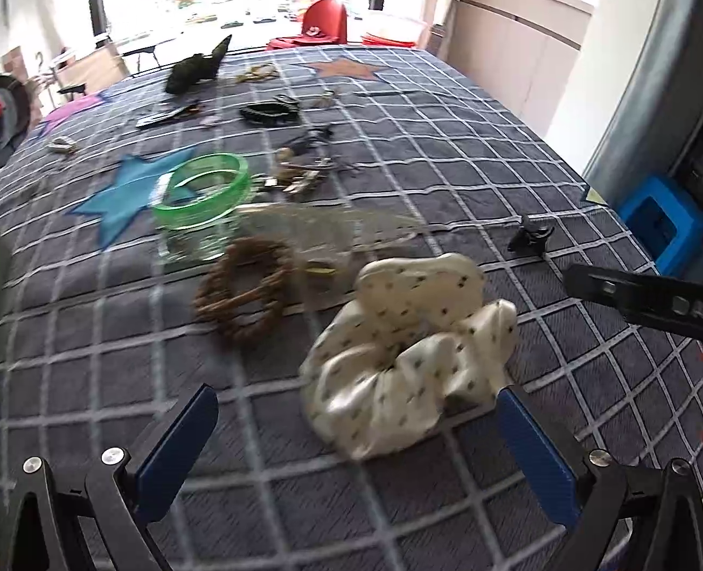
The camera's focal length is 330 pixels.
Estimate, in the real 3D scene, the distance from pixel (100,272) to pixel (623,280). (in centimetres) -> 29.4
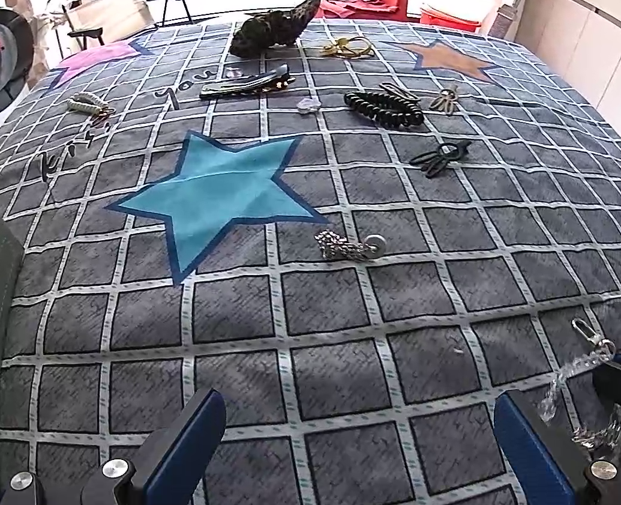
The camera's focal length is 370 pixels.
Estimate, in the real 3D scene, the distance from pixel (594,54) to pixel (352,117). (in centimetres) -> 164.9
